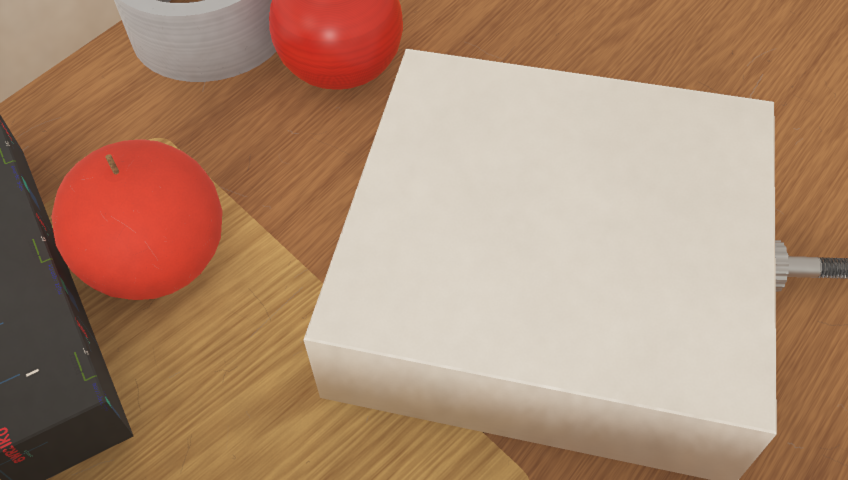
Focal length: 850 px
camera-to-pixel column 145, row 65 distance:
49.6 cm
the box near column 561, row 265 depth value:
34.4 cm
3D dist pixel column 482, row 325 to the box near column 561, row 265:
4.3 cm
closest between pixel column 482, row 325 and pixel column 352, row 175:
pixel column 482, row 325
d(pixel column 352, row 175, pixel column 109, row 382):
15.9 cm
